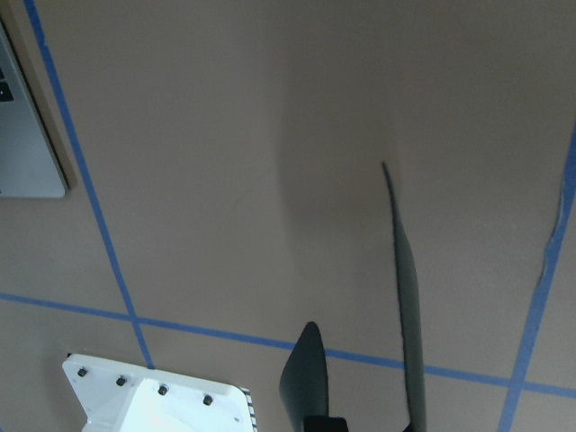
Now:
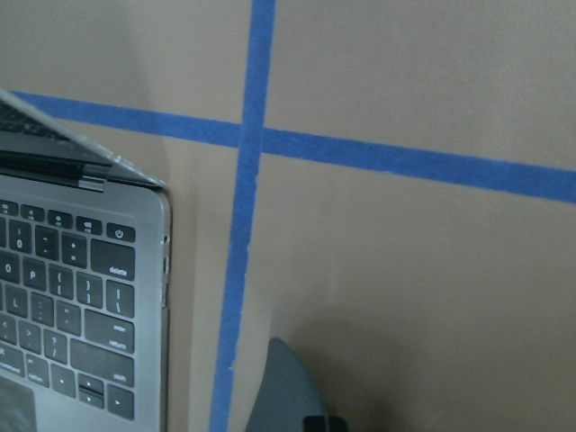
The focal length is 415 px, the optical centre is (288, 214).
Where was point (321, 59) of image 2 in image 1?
out of view
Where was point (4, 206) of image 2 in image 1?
out of view
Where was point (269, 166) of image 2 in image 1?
out of view
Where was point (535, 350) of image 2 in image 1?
out of view
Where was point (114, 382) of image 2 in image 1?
out of view
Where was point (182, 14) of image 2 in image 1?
out of view
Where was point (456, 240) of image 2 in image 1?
out of view
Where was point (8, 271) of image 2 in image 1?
out of view
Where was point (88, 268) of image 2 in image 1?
out of view
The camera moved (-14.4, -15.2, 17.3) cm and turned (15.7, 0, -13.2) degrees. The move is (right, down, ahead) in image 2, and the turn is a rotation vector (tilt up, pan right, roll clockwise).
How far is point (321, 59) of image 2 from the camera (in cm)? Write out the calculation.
In image 1: out of view, so can't triangulate
Depth ~ 15.2 cm
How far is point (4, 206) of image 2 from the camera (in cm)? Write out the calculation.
In image 1: out of view, so can't triangulate
Depth ~ 21.7 cm
